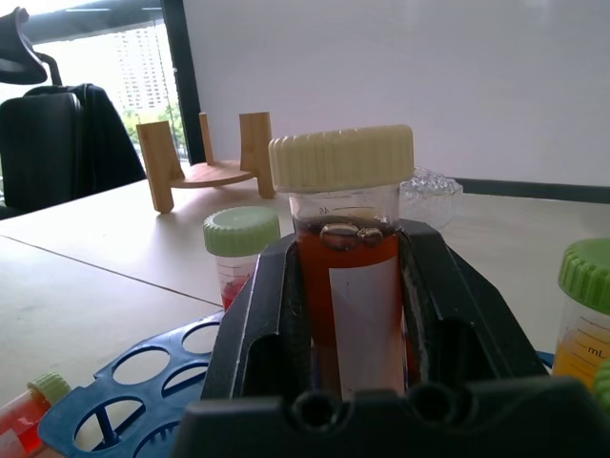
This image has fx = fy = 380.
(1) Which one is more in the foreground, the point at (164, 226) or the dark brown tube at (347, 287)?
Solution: The dark brown tube at (347, 287) sits closer.
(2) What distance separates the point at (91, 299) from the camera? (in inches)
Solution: It's roughly 14.0 in from the lens.
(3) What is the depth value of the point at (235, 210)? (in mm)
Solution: 177 mm, roughly.
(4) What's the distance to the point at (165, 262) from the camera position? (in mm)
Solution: 424 mm or so.
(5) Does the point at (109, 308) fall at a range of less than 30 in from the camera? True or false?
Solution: true
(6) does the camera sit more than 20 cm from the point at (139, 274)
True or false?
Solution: true
